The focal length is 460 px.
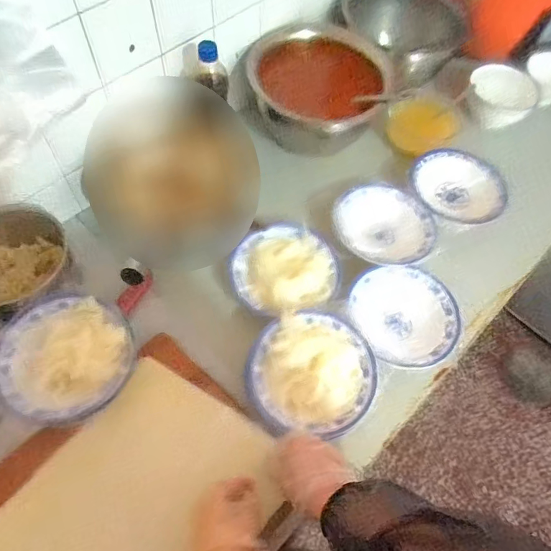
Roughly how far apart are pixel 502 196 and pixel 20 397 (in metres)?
0.80

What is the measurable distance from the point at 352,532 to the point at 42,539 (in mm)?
361

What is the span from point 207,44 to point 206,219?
0.865 ft

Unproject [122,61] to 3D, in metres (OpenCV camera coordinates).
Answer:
(-0.224, -0.313, 0.678)

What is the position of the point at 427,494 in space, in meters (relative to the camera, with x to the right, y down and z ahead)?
(0.428, 0.617, 1.306)

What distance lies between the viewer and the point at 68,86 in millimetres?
589

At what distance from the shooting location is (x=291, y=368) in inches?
24.68

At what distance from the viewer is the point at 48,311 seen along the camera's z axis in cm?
63.3

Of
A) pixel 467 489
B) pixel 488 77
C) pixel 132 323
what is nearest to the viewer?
pixel 132 323

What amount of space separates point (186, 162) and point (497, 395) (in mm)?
1224

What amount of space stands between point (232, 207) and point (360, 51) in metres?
0.41

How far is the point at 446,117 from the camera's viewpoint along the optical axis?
0.98m

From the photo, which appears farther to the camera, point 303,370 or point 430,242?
point 430,242

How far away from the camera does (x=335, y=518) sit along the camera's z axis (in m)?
0.44

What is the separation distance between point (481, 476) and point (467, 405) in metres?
0.20

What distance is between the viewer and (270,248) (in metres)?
0.75

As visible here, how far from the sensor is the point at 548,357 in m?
1.51

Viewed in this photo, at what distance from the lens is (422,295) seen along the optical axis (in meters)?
0.72

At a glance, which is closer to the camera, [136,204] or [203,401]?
[203,401]

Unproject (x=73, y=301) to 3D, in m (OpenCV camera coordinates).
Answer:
(-0.284, 0.036, 0.652)

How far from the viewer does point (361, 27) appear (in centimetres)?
102.8

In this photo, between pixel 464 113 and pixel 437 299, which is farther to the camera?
pixel 464 113

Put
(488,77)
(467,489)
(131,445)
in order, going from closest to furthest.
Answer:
(131,445), (488,77), (467,489)
